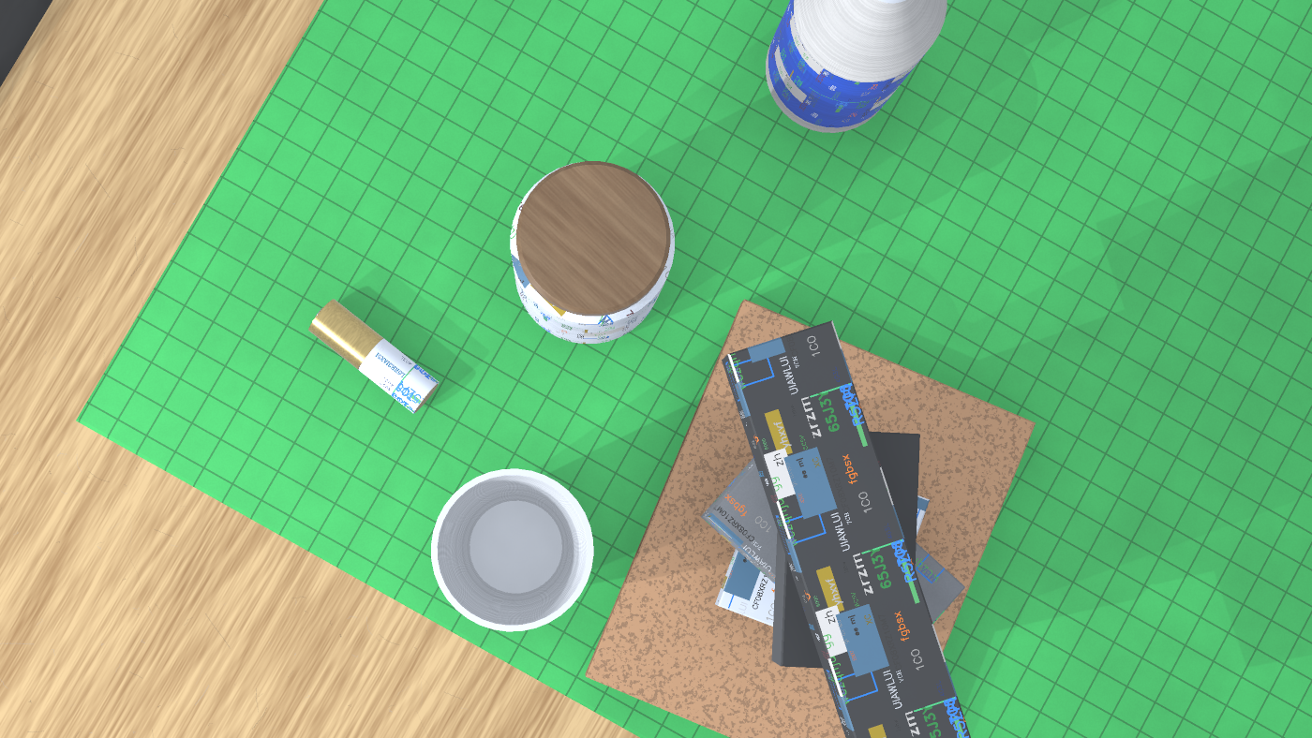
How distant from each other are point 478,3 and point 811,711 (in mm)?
410

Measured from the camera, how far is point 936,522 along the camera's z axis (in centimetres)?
105.0

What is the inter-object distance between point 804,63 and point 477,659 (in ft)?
2.730

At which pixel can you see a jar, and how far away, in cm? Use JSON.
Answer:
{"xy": [591, 251], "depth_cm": 93.6}

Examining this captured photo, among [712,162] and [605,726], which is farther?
[605,726]

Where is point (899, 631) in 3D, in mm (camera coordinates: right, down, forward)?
(107, 116, 894)

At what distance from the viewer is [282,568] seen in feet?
5.499

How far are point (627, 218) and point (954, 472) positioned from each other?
238mm

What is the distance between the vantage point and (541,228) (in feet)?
3.070

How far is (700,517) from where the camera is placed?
104.4 centimetres

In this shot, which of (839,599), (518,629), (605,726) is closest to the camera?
(839,599)

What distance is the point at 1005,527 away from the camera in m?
1.073

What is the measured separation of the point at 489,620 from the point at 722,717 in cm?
14.7

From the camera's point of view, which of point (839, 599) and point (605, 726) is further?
point (605, 726)

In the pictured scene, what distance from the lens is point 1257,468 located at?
108.2 cm

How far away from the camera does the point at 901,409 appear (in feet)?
3.457

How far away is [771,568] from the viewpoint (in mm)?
971

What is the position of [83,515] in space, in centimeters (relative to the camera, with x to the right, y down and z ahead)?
(-47.1, 12.1, 167.1)
